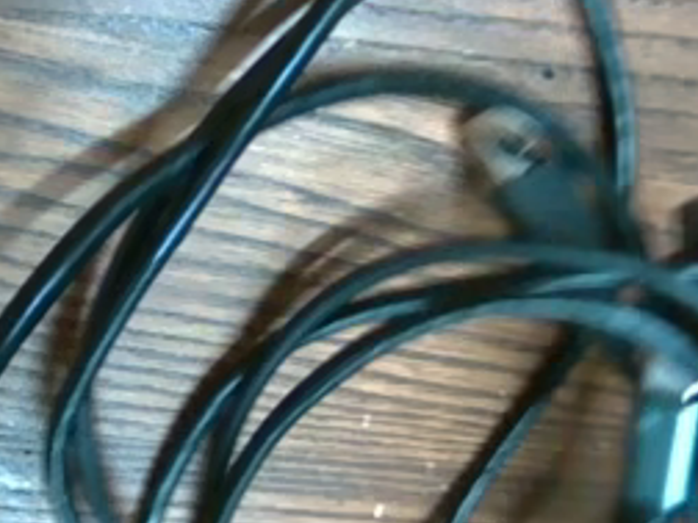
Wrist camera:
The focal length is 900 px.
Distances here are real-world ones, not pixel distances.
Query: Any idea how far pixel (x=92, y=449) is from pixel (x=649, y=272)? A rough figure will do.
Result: Roughly 11 centimeters.
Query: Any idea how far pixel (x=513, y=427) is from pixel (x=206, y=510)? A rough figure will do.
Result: Roughly 7 centimeters.
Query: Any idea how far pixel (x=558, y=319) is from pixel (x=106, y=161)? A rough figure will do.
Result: Roughly 10 centimeters.
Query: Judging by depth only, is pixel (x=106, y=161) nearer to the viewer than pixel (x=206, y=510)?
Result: Yes.
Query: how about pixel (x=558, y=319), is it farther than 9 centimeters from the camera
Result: Yes.
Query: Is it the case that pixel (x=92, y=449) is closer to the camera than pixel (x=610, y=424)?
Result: Yes.
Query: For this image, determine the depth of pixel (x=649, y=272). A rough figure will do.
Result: Roughly 19 centimeters.
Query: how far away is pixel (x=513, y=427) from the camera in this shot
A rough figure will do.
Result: Roughly 20 centimeters.
